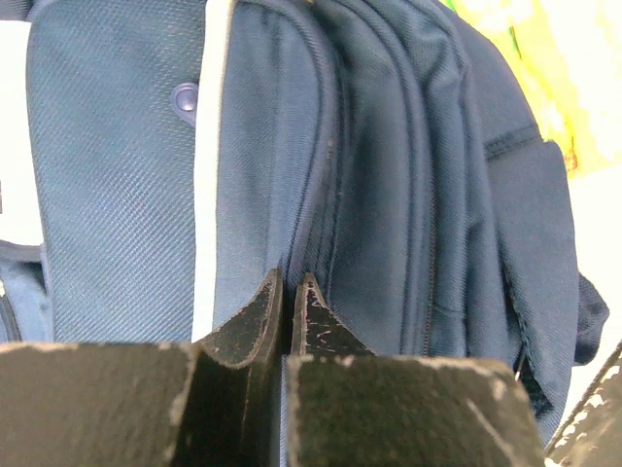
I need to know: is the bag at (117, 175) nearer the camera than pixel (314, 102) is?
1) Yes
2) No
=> 2
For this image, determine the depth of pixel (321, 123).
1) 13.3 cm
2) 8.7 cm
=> 1
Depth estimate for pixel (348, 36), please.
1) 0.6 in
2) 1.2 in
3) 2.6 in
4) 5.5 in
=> 4
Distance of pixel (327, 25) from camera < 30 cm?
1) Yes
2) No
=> 1
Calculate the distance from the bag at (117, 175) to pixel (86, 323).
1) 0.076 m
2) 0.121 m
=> 1
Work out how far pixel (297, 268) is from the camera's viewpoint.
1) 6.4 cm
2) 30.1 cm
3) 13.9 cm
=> 3
